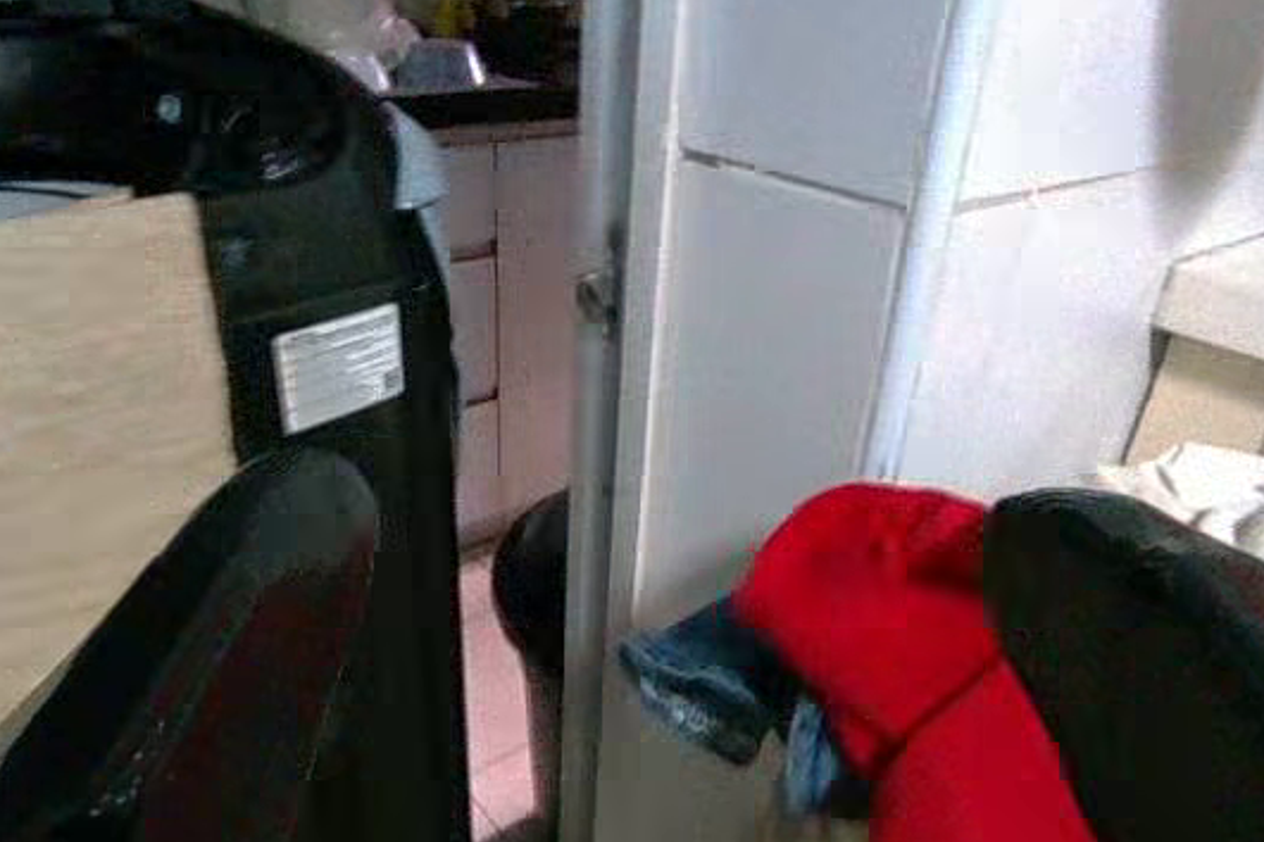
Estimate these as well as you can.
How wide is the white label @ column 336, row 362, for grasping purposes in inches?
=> 1.6 inches
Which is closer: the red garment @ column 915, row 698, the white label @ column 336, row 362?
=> the red garment
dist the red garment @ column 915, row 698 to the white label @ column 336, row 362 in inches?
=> 10.6 inches
